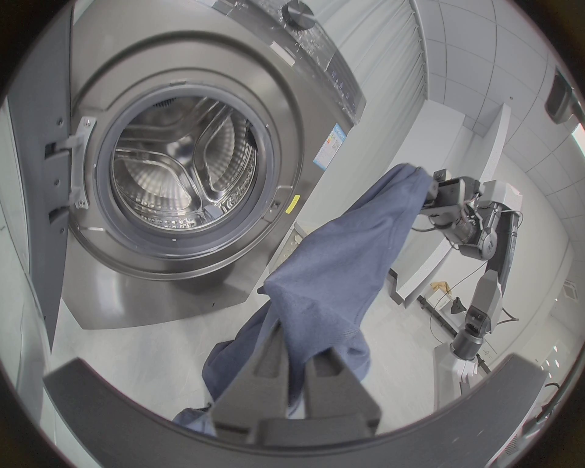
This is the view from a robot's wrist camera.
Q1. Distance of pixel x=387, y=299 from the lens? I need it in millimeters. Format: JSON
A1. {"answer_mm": 1486}

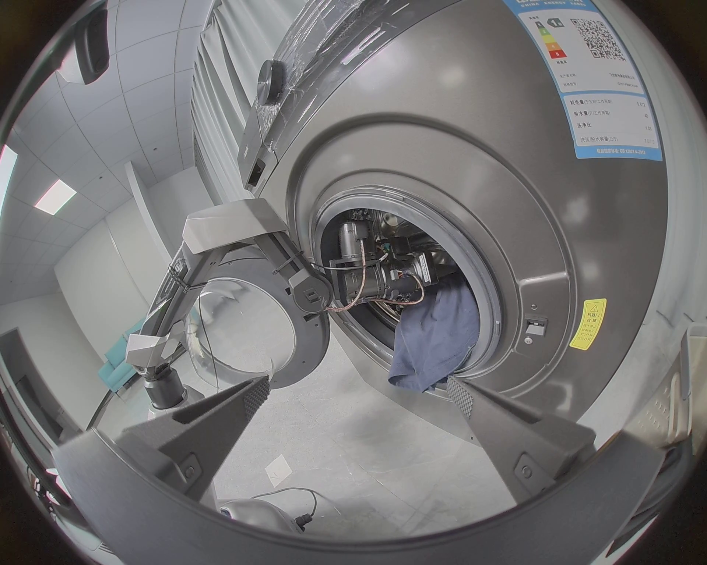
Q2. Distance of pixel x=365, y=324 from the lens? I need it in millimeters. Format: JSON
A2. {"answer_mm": 417}

